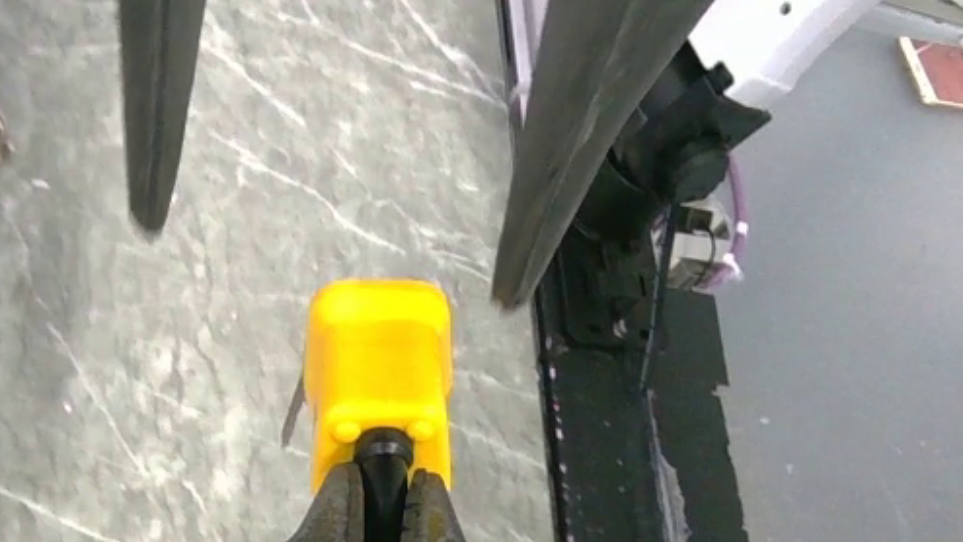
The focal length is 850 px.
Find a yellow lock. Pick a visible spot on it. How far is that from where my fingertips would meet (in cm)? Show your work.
Where the fingertips would meet: at (398, 486), depth ≈ 14.9 cm
Yellow lock: at (381, 322), depth ≈ 15.7 cm
Forward = object depth - fingertip depth = 15.7 - 14.9 = 0.8 cm
Right of the fingertips ≈ -0.4 cm
Down from the fingertips ≈ -3.0 cm
Distance = √(forward² + right² + down²) = √(0.8² + (-0.4)² + (-3.0)²) = 3.1 cm
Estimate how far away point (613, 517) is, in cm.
47.2
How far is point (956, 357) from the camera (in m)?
0.611
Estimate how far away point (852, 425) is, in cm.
55.3
